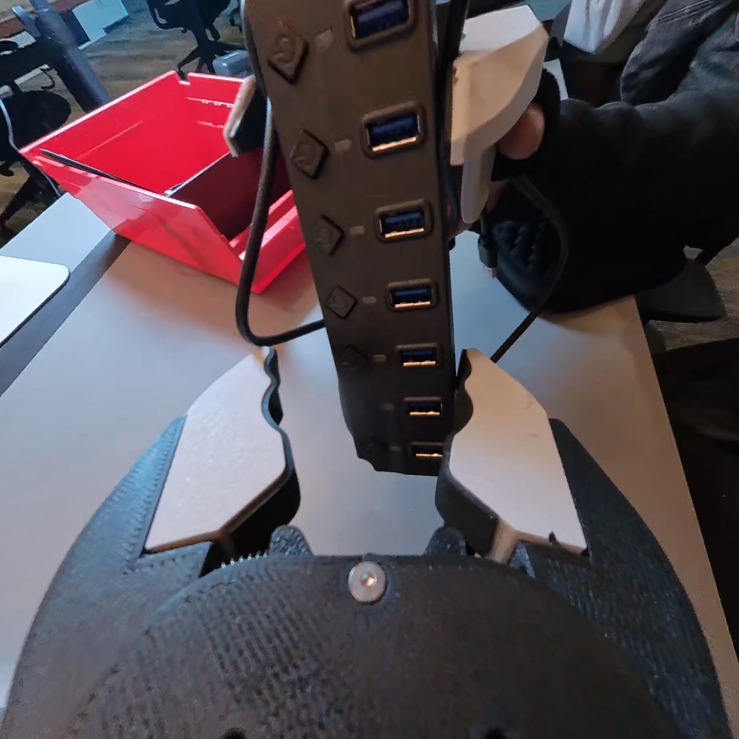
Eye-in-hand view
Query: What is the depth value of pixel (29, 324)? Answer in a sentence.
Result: Seen from the camera, pixel (29, 324) lies at a depth of 33.8 cm.
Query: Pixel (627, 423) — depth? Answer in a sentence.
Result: In this image, the depth of pixel (627, 423) is roughly 22.1 cm.
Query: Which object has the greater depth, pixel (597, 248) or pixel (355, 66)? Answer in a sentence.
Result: Comparing how far pixel (597, 248) and pixel (355, 66) are from the camera, the farther is pixel (597, 248).
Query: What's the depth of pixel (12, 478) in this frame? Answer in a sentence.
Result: The scene depth at pixel (12, 478) is 24.8 cm.
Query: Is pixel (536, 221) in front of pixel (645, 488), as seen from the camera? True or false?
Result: false
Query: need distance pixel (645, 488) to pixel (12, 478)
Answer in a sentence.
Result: Pixel (645, 488) and pixel (12, 478) are 46.5 cm apart.
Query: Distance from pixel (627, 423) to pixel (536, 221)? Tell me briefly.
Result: Straight-line distance, pixel (536, 221) to pixel (627, 423): 19.7 cm.
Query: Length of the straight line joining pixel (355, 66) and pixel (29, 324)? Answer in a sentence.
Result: Pixel (355, 66) and pixel (29, 324) are 45.0 cm apart.
